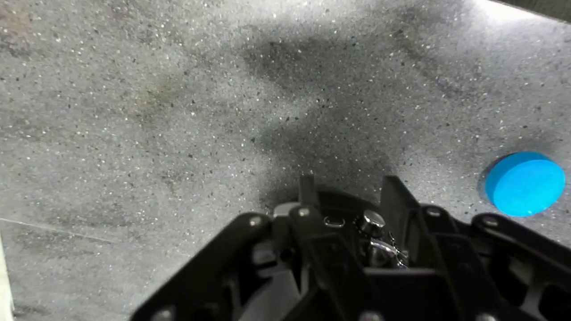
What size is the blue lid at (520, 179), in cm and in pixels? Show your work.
Physical size: about 7.5 cm
Edges: (501, 160), (548, 207)
Size in the image = sqrt((548 - 501)^2 + (207 - 160)^2) = 66 px
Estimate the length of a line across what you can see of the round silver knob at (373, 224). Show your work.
Physical size: about 2.3 cm
Edges: (361, 216), (382, 230)
Size in the image = sqrt((382 - 361)^2 + (230 - 216)^2) = 25 px
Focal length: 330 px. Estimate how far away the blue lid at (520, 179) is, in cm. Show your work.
Distance from the camera = focal length * physical size / size in the image = 330 * 7.5 / 66 = 37.5 cm
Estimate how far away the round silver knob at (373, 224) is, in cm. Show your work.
Distance from the camera = focal length * physical size / size in the image = 330 * 2.3 / 25 = 30.4 cm
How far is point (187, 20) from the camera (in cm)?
30.3
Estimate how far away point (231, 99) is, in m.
0.334
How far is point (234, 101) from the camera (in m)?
0.336
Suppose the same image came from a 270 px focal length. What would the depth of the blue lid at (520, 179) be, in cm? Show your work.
Distance from the camera = focal length * physical size / size in the image = 270 * 7.5 / 66 = 30.7 cm
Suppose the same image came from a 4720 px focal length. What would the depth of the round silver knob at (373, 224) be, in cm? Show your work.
Distance from the camera = focal length * physical size / size in the image = 4720 * 2.3 / 25 = 434.2 cm
